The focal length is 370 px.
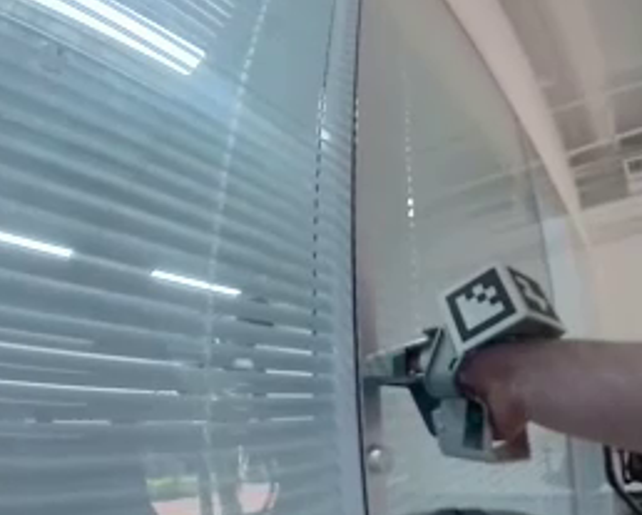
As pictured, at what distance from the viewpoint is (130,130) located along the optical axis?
0.326 meters

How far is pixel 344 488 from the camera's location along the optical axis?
1.127ft

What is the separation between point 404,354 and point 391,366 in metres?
0.019

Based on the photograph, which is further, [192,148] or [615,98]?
[615,98]

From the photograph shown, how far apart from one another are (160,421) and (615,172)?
11.732 ft

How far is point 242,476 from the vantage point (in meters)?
0.294

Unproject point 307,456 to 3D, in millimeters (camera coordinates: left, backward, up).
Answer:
(21, -336, -189)

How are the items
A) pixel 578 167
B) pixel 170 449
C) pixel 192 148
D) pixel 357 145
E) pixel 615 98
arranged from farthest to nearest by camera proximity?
pixel 578 167, pixel 615 98, pixel 357 145, pixel 192 148, pixel 170 449

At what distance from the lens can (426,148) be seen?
0.701 metres

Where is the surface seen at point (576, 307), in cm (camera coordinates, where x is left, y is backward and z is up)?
(-118.4, -148.2, -20.5)

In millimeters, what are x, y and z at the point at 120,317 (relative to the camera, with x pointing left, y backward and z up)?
(151, -281, -40)

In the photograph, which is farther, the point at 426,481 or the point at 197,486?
the point at 426,481

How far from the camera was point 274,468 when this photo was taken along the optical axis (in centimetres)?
31.2

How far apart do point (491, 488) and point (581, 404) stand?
46.5cm

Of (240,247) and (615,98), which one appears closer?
(240,247)

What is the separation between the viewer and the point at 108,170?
11.99 inches

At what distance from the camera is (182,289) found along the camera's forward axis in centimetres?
32.1

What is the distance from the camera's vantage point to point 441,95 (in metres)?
0.837

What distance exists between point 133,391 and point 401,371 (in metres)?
0.223

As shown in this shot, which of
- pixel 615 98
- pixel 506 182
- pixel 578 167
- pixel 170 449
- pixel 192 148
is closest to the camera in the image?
pixel 170 449

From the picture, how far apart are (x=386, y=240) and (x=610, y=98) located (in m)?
2.777

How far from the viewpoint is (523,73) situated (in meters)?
1.874

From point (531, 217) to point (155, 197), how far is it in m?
1.258
